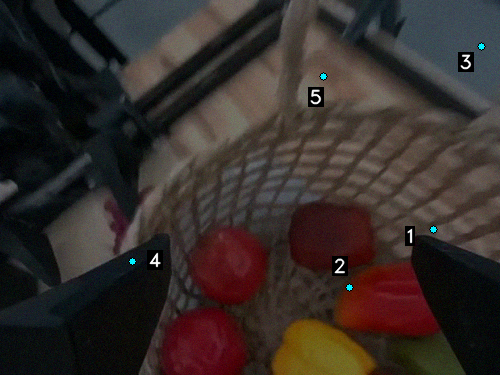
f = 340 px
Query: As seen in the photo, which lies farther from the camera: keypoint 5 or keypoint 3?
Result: keypoint 3
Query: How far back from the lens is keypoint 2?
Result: about 30.9 cm
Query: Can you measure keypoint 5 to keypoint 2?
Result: about 29.6 cm
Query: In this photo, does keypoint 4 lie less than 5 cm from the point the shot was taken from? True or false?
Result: false
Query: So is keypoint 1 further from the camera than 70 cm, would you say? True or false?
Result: false
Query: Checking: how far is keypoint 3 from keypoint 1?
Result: about 134.1 cm
